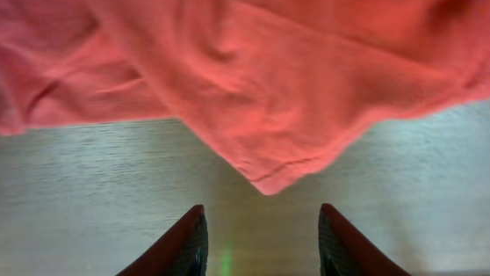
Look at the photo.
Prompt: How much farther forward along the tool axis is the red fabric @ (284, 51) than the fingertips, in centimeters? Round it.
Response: 7

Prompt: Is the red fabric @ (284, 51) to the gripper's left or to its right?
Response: right

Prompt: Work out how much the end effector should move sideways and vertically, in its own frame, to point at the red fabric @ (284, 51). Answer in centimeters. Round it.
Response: 1 right, 4 up

